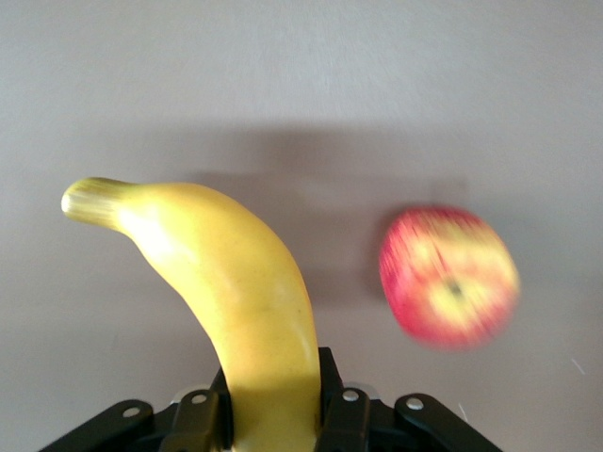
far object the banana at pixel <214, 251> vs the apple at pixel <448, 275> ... the apple
